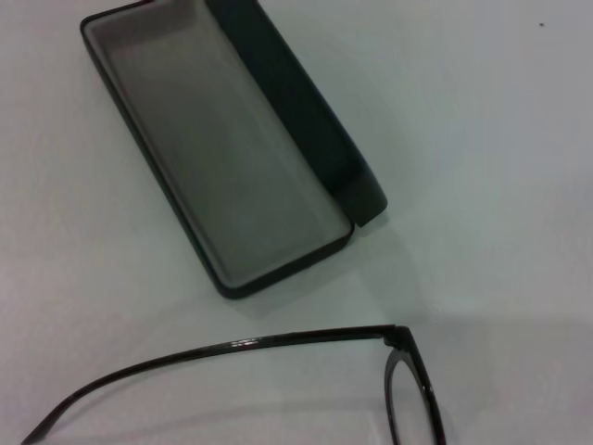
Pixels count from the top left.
Could you figure out which of pixel <244, 44> and pixel <552, 40> is farther away?
Pixel <552, 40>

Is pixel <295, 35> at a shallower depth than pixel <120, 413>?
No

From where this photo was taken, how far away is pixel <156, 190>?
~275 mm

What depth would a depth sensor at the camera report for pixel <157, 289>?
~254 mm

Range to pixel <132, 335>?
~244 mm

